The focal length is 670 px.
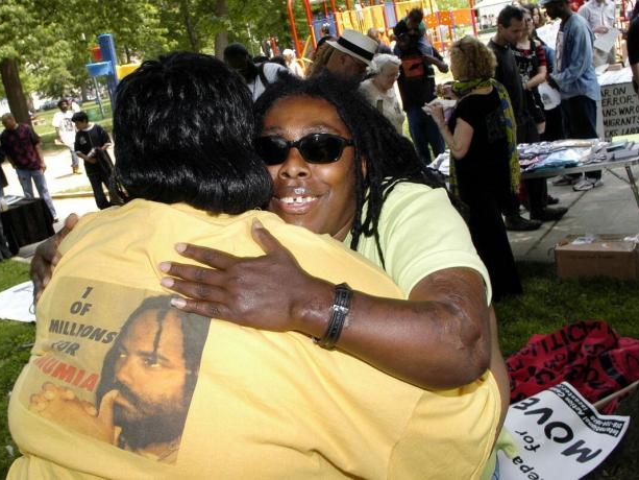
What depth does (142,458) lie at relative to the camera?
3.58 ft

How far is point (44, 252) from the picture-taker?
6.11 ft

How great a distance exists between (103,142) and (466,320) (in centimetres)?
1170

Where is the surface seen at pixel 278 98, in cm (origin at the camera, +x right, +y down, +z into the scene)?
(-12, -42, 199)

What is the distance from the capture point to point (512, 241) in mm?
6696

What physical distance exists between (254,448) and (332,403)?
0.14 metres

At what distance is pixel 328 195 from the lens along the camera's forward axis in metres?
1.93

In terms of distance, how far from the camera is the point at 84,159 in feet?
38.9

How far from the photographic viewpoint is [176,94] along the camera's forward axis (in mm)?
1313

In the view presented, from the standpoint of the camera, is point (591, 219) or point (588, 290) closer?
point (588, 290)

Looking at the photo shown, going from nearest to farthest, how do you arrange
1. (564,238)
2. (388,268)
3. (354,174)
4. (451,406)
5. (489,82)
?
1. (451,406)
2. (388,268)
3. (354,174)
4. (489,82)
5. (564,238)

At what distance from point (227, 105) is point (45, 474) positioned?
0.77 m

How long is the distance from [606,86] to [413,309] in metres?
7.31

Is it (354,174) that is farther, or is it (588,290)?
(588,290)

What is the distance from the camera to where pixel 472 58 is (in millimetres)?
4936

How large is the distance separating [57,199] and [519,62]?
35.4ft

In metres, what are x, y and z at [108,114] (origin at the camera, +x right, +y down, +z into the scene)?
(-13.44, -8.01, 43.03)

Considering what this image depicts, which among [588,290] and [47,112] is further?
[47,112]

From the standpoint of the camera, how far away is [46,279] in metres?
1.83

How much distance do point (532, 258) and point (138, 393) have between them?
5.52 meters

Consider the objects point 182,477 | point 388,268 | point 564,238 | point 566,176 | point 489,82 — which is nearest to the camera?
point 182,477

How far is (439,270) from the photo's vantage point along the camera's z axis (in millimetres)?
1386

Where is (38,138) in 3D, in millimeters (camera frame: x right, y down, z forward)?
(-5184, -1872, 12418)
